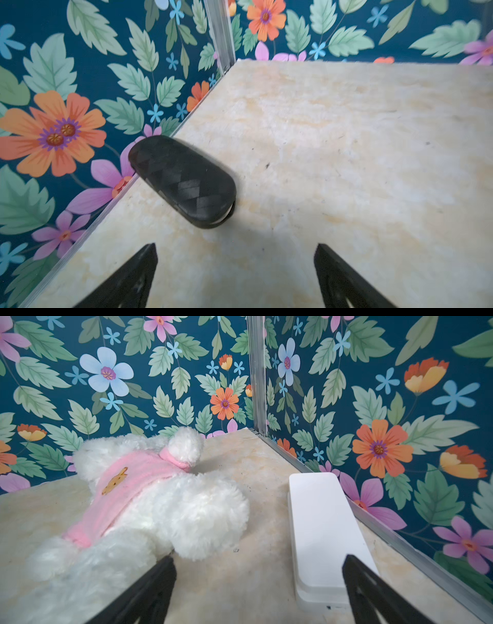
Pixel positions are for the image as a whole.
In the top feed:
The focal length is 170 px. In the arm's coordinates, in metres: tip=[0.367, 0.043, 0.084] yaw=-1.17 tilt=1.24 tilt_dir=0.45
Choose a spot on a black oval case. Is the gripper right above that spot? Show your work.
Black oval case: at (182, 181)
Spot straight below the gripper: (250, 280)
Offset right in the image ≈ -0.069 m
Offset up in the image ≈ 0.083 m
Image right, in the arm's axes = (cos(yaw), sin(yaw)) = (cos(-1.17), sin(-1.17)) = (0.390, -0.921)
Image up, in the arm's axes = (-sin(yaw), cos(yaw)) = (0.921, 0.390)
Move = offset right × image right + offset up × image up = -0.069 × (0.390, -0.921) + 0.083 × (0.921, 0.390) = (0.050, 0.096) m
Target = tip + move = (0.367, 0.043) + (0.050, 0.096) = (0.417, 0.139) m
Length of the move = √(0.050² + 0.096²) = 0.108 m
Lined up (within 0.02 m)? 0.108 ≥ 0.02, so no
